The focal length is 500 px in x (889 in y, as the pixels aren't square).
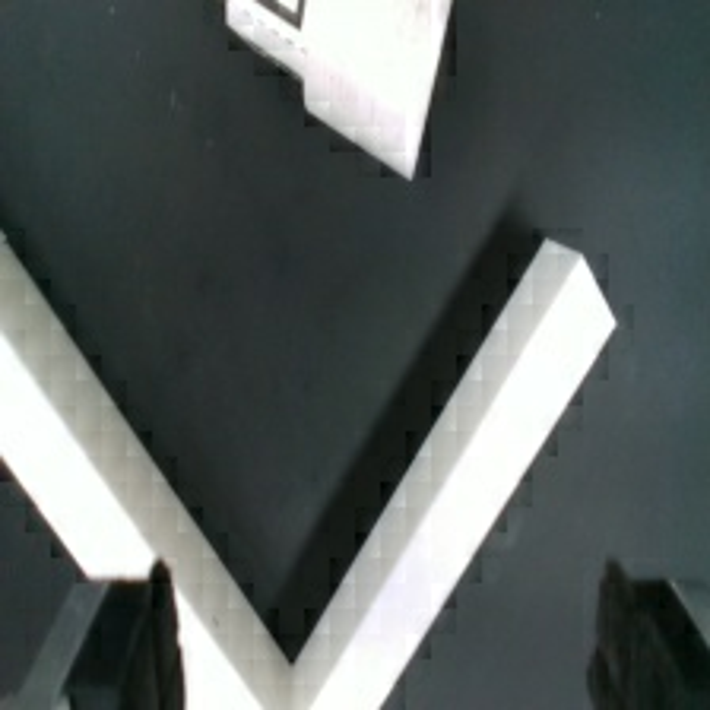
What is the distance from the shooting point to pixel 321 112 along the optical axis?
165mm

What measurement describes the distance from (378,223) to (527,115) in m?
0.063

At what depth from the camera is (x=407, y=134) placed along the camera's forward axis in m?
0.155

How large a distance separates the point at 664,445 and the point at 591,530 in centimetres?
3.8

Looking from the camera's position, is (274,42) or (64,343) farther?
(64,343)

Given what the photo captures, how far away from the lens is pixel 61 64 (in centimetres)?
18.4

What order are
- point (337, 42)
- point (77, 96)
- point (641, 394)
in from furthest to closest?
point (641, 394), point (77, 96), point (337, 42)

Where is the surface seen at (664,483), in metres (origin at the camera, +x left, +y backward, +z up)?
(-0.135, -0.224, -0.034)

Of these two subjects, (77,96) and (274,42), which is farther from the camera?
(77,96)

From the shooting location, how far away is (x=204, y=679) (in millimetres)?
193

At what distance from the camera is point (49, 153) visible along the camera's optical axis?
0.618ft

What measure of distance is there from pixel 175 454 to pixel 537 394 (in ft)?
0.472

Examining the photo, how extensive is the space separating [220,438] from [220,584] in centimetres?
3.4

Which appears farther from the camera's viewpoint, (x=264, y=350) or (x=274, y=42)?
(x=264, y=350)

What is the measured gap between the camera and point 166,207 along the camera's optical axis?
0.636ft

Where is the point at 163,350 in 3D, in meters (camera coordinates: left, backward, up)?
(0.079, -0.201, 0.000)

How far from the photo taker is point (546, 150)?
0.660 feet

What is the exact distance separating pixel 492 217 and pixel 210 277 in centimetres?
11.4

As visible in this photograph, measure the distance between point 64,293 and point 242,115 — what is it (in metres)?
0.080

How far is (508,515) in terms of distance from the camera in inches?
8.71

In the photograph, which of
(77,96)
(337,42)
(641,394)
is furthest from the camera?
(641,394)

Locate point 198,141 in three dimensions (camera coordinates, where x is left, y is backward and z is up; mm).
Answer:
(62, -191, 45)

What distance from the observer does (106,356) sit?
0.200m
